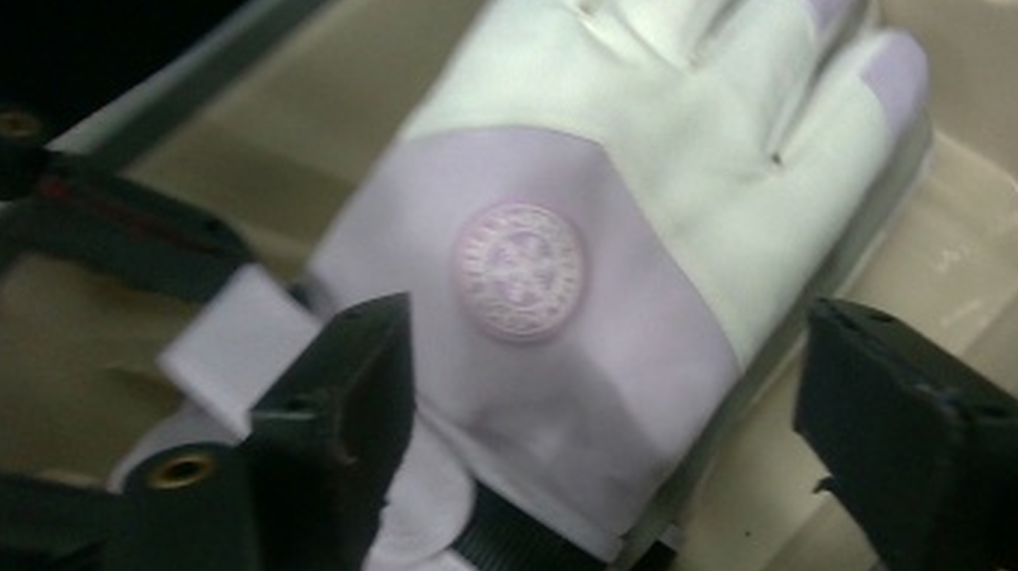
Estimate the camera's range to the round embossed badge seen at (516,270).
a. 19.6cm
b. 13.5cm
b.
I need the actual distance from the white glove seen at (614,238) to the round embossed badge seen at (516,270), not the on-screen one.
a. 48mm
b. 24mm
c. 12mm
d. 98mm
b.
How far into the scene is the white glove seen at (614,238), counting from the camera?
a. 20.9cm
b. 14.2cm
b.
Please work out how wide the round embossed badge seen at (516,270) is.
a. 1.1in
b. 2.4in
a.
